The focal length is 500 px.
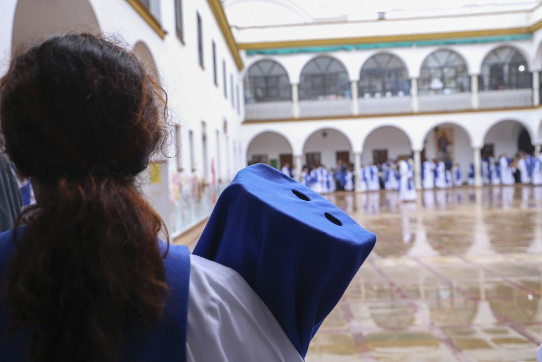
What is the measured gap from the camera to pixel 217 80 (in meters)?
16.3

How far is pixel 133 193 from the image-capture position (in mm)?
940

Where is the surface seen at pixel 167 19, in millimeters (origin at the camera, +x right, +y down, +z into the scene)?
(-1909, -2970, 9242)

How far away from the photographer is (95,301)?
85cm

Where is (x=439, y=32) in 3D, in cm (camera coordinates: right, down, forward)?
(813, -714, 2416)

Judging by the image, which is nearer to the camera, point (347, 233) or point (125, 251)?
point (125, 251)

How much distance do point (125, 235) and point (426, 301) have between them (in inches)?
176

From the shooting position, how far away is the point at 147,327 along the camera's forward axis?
89cm

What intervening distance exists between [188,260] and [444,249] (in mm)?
7225

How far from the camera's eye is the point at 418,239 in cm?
865

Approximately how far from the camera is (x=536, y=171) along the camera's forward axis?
23250 millimetres

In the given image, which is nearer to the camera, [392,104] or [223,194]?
[223,194]

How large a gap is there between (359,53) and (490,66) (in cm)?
681

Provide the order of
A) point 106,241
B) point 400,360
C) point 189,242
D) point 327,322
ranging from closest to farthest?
1. point 106,241
2. point 400,360
3. point 327,322
4. point 189,242

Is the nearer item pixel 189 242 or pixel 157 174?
pixel 157 174

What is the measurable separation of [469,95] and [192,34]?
1785 centimetres

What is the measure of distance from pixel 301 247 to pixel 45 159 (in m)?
0.52

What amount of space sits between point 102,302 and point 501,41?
27.2 m

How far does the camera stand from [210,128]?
1450 cm

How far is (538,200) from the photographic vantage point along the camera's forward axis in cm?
1539

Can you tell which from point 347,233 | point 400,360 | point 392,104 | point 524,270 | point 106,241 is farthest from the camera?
point 392,104

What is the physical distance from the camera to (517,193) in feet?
62.7

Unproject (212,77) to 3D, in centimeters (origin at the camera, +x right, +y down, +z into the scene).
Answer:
(-179, -315, 1519)
